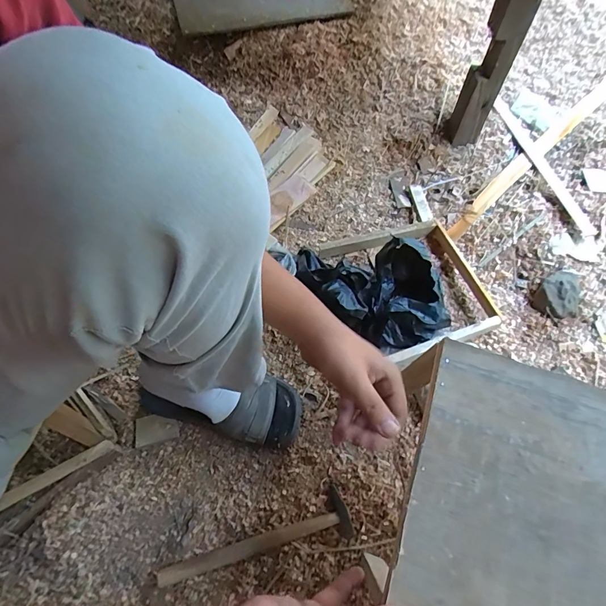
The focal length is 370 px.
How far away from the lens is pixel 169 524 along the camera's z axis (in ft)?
1.899

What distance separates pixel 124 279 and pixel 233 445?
52.8cm

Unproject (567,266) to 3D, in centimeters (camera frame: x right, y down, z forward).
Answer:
(53.0, -7.4, 73.6)

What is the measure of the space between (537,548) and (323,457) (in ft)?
1.066

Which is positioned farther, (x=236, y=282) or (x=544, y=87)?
(x=544, y=87)

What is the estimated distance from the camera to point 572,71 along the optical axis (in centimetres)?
114.4

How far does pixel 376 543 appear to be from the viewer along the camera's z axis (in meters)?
0.535

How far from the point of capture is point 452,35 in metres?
1.118

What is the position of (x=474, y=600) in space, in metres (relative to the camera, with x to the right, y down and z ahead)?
(0.138, 0.239, 0.294)

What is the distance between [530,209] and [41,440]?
1.058 meters

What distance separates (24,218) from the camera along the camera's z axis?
0.144 m

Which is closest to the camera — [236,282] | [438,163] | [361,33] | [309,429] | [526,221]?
[236,282]

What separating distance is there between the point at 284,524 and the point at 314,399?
19.1cm

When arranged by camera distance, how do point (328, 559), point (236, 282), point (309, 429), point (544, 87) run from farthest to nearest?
1. point (544, 87)
2. point (309, 429)
3. point (328, 559)
4. point (236, 282)

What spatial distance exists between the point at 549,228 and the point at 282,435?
69.0 cm

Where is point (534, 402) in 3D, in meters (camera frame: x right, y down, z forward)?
(0.226, 0.097, 0.359)

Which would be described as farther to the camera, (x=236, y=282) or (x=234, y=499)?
(x=234, y=499)

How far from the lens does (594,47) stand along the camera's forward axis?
1.174 meters

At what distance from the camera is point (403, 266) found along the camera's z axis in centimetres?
68.5

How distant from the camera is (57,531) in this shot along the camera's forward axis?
0.556 m

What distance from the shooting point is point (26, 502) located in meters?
0.594

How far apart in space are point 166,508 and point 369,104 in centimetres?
98.1

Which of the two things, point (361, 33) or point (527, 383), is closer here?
point (527, 383)
